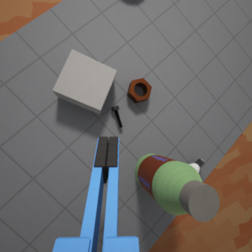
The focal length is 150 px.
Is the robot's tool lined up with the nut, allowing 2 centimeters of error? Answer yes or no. No
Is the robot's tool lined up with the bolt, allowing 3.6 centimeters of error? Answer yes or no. Yes
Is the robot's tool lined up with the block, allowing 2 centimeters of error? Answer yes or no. No
